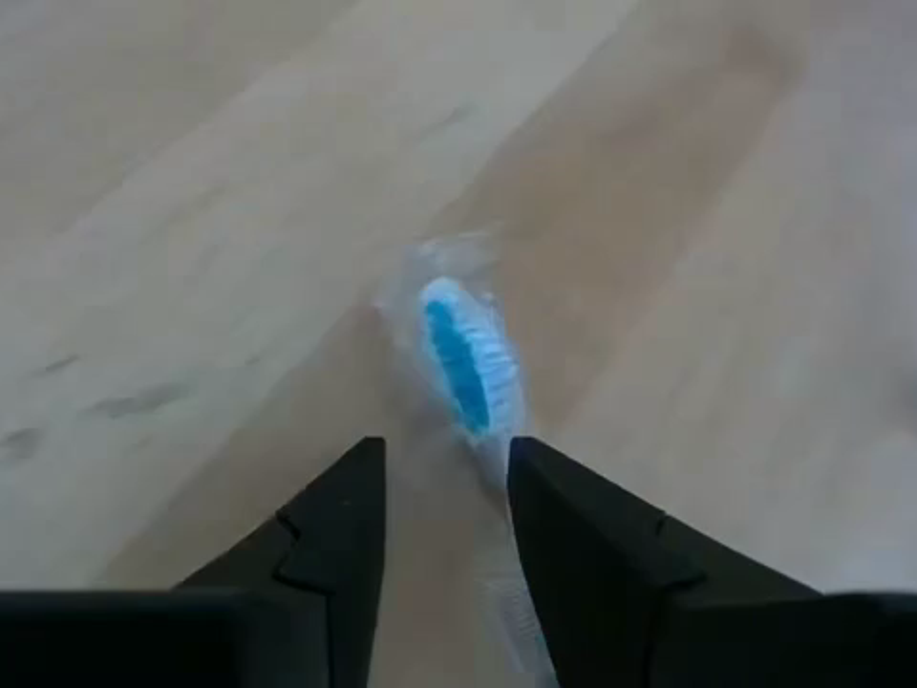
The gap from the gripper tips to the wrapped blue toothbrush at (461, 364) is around 19 millimetres.
